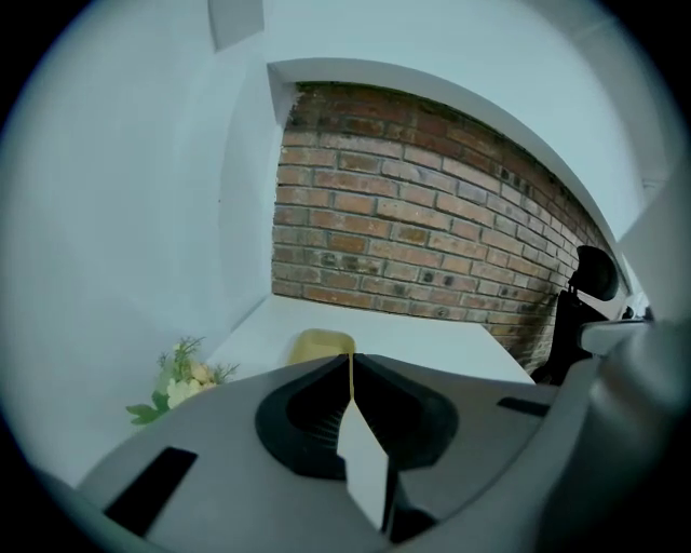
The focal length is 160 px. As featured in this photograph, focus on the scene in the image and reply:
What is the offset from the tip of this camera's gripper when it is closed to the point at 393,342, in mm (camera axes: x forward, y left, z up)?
(290, -115, -121)

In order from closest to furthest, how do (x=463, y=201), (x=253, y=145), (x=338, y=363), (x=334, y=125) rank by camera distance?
(x=338, y=363) → (x=253, y=145) → (x=334, y=125) → (x=463, y=201)

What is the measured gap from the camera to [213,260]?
0.28 m

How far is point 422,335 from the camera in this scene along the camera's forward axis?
44.2 cm

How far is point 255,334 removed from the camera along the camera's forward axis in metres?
0.34

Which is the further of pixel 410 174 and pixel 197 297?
pixel 410 174

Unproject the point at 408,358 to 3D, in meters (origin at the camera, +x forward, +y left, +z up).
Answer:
(0.351, -0.148, -0.195)

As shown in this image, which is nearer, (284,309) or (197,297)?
(197,297)

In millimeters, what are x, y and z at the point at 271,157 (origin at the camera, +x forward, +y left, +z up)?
(369, 207, 329)

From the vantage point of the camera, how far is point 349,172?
1.337 ft

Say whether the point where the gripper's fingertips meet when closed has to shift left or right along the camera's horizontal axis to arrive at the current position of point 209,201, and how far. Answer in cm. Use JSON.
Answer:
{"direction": "left", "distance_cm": 26.9}

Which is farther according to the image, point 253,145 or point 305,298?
point 305,298

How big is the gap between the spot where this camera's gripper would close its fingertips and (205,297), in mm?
345

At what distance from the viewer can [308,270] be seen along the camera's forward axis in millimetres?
499

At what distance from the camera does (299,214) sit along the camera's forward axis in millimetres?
447

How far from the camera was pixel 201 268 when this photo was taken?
0.26 metres

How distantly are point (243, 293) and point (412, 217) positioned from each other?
0.51 m

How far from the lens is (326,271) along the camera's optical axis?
19.59 inches

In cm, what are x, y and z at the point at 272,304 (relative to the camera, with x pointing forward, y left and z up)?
(47.8, 22.9, -8.7)

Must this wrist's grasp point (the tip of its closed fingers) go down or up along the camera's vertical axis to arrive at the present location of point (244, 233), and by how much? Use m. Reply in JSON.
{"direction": "up", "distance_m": 0.157}

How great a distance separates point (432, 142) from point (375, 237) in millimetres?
339

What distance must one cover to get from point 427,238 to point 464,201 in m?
0.17

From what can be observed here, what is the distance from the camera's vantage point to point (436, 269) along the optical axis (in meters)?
0.48

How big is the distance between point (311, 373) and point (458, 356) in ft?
1.49

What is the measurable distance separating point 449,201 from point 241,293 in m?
0.64

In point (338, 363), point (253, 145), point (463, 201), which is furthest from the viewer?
point (463, 201)

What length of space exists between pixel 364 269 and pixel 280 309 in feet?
0.92
